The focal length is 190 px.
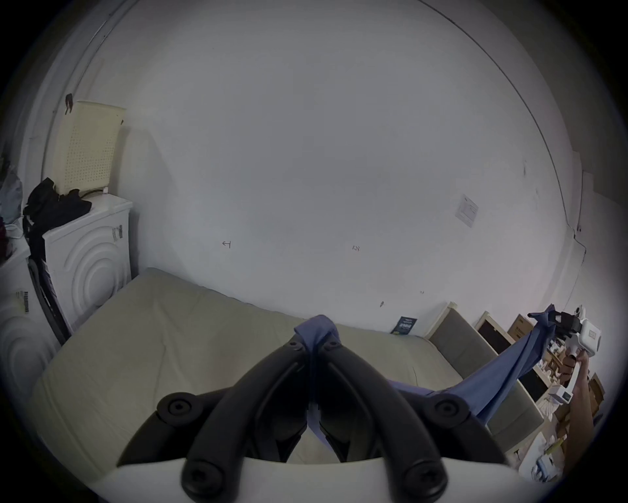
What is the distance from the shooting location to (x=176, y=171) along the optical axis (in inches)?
28.42

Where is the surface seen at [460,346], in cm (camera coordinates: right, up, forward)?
(98.4, -63.9, 89.1)

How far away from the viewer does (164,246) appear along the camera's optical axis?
845 mm

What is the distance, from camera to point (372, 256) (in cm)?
98.4

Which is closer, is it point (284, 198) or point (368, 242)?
point (284, 198)

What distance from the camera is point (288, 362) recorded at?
3.03 inches

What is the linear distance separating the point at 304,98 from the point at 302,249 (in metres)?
0.742

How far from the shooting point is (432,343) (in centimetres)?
112.9

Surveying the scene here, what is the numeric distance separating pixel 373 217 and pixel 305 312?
2.156 ft

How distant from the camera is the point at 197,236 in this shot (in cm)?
85.2

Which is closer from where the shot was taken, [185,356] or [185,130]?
[185,356]

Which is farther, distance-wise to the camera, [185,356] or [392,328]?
[392,328]

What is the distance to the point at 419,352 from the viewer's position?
1005 millimetres

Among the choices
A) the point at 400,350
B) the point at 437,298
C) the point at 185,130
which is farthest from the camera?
the point at 437,298

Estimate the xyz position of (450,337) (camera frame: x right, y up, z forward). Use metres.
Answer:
(0.972, -0.608, 1.008)

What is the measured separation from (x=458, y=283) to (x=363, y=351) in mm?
936

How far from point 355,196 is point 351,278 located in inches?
17.63

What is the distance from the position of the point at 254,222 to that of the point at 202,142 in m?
0.492

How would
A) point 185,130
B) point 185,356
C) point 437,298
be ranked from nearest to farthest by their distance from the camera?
1. point 185,356
2. point 185,130
3. point 437,298

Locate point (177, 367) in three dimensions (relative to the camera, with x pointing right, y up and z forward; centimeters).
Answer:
(-46.9, -39.5, 44.0)

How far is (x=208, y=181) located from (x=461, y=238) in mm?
1556

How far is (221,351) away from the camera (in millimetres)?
598

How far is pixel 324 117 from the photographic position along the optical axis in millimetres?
714
